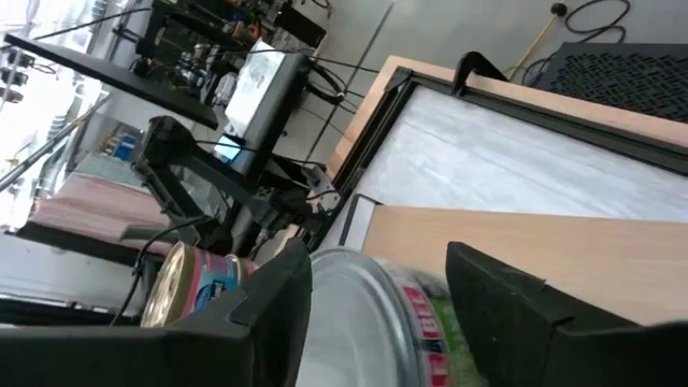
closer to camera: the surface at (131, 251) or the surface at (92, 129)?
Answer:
the surface at (131, 251)
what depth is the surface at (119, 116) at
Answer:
roughly 3.50 m
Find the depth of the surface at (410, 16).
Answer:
roughly 2.37 m
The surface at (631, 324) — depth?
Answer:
roughly 0.06 m
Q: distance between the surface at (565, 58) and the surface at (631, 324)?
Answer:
roughly 0.88 m
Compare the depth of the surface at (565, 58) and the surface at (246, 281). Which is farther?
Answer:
the surface at (565, 58)
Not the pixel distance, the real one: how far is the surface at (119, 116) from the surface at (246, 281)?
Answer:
roughly 4.18 m
